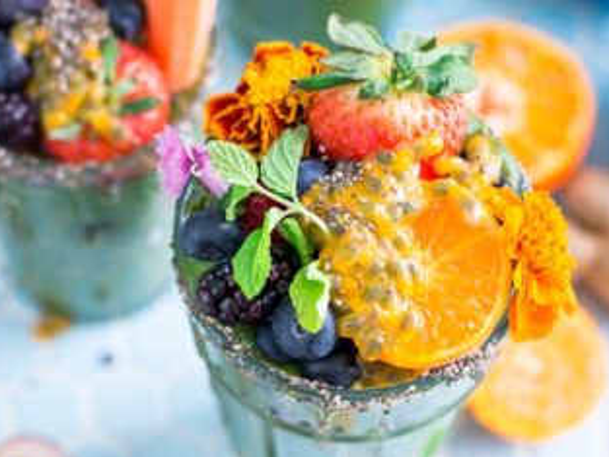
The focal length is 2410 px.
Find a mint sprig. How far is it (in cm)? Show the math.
Position in the image: (283, 214)
Edges: (250, 152), (304, 327)
Size in pixels = √((304 − 250)² + (327 − 152)²) = 183 px
Physical size ≈ 4.5 cm
Depth = focal length × physical size ÷ size in pixels = 2410 × 4.5 ÷ 183 = 59.3 cm
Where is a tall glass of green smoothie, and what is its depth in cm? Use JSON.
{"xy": [355, 267], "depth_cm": 59.0}
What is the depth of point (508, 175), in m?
0.637
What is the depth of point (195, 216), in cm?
62.0
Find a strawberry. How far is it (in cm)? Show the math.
Position in the image: (388, 92)
Edges: (312, 102), (475, 82)
Size in pixels = √((475 − 312)² + (102 − 82)²) = 164 px
Physical size ≈ 4.2 cm
Depth = focal length × physical size ÷ size in pixels = 2410 × 4.2 ÷ 164 = 61.7 cm
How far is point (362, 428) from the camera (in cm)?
65.4
